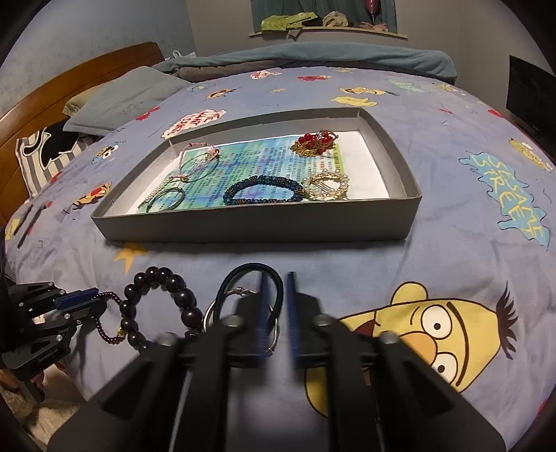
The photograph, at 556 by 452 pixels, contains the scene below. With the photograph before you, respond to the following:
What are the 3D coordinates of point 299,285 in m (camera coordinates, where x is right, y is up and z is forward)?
(0.014, -0.034, 0.124)

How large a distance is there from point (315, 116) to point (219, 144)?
14.1 centimetres

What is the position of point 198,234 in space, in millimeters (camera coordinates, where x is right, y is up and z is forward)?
(-56, -4, 150)

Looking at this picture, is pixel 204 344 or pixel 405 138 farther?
pixel 405 138

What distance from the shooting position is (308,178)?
192 mm

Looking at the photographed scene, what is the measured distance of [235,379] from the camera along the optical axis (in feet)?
0.330

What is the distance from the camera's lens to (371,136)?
0.198 meters

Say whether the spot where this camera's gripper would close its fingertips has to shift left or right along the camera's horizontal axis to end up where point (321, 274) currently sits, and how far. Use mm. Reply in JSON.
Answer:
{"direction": "right", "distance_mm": 27}

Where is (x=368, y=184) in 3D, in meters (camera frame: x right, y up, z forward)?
(0.080, 0.037, 0.168)

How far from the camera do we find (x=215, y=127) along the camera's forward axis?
27.6 centimetres

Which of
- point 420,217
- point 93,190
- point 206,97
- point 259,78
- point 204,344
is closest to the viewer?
point 204,344

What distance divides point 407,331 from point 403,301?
1.8 cm

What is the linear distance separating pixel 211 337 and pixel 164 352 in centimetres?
1.9

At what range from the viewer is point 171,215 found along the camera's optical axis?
13.6 cm

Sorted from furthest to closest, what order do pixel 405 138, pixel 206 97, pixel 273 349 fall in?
pixel 206 97 → pixel 405 138 → pixel 273 349

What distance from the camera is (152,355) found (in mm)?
56

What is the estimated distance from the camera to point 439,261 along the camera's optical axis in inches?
4.12

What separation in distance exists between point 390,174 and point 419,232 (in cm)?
5.6

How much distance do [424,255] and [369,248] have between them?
0.038 metres

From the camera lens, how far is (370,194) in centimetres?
15.9

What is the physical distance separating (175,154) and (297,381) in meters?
0.343

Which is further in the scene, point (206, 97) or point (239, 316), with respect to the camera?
point (206, 97)

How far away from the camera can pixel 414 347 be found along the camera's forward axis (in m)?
0.085

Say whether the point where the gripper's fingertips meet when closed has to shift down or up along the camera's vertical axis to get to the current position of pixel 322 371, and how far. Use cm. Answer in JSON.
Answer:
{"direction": "down", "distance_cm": 4.0}

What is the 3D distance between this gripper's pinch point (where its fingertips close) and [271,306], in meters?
0.014

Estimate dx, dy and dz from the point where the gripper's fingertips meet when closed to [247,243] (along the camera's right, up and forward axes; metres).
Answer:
(-0.021, 0.026, 0.019)

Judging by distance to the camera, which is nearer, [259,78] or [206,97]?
[206,97]
